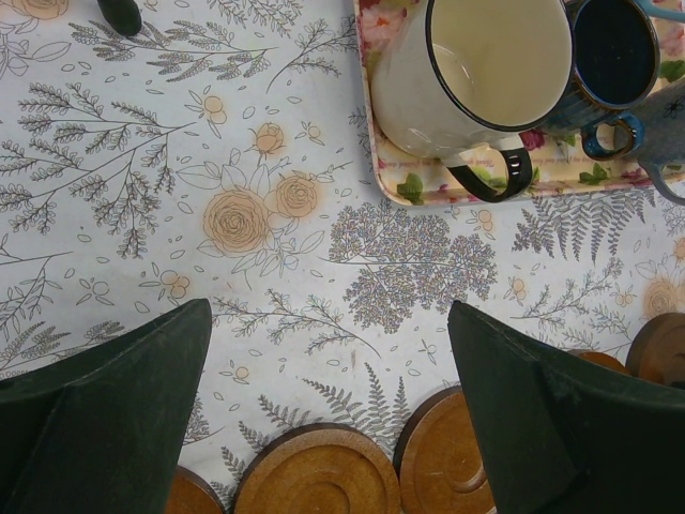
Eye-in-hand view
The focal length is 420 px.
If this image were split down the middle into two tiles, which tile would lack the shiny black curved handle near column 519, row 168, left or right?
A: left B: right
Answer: A
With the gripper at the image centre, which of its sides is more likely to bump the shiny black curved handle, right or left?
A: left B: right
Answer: B
